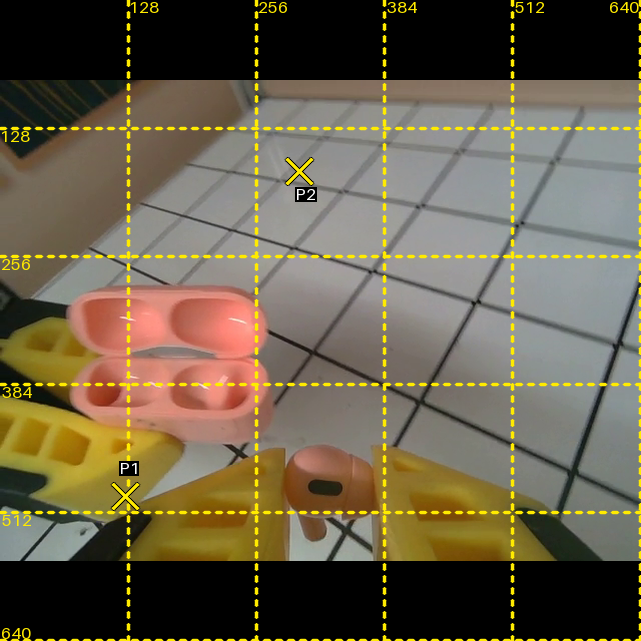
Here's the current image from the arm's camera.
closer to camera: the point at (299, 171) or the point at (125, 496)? The point at (125, 496).
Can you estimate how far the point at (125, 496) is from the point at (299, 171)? About 0.475 meters.
